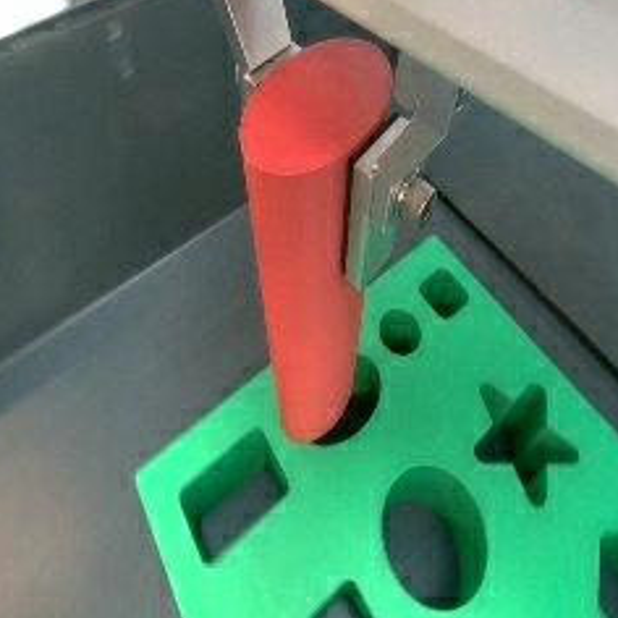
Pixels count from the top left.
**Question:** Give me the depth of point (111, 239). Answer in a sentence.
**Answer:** Point (111, 239) sits 32.3 centimeters from the camera.

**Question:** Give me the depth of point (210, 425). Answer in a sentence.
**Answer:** Point (210, 425) sits 23.5 centimeters from the camera.

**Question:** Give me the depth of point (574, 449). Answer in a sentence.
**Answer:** Point (574, 449) sits 23.0 centimeters from the camera.

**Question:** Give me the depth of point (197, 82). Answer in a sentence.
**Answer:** Point (197, 82) sits 31.6 centimeters from the camera.

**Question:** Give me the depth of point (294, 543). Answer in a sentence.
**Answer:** Point (294, 543) sits 20.8 centimeters from the camera.

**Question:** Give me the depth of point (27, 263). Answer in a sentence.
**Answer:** Point (27, 263) sits 29.3 centimeters from the camera.

